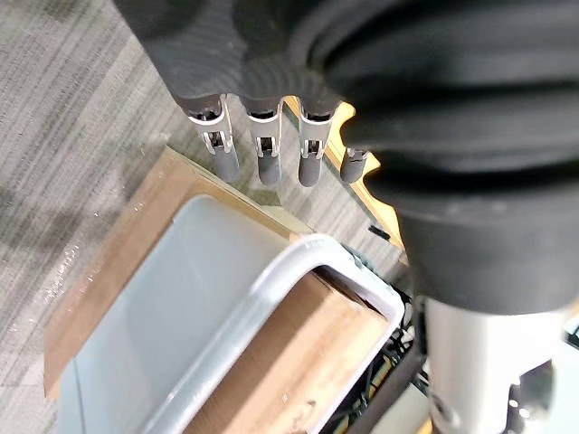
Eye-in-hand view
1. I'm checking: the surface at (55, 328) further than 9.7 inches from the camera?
yes
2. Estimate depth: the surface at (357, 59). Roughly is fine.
~2 inches
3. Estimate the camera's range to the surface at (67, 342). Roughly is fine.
~18 inches
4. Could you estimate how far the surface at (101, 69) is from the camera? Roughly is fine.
~18 inches
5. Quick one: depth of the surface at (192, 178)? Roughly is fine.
~19 inches
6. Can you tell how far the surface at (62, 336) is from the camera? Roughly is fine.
~19 inches
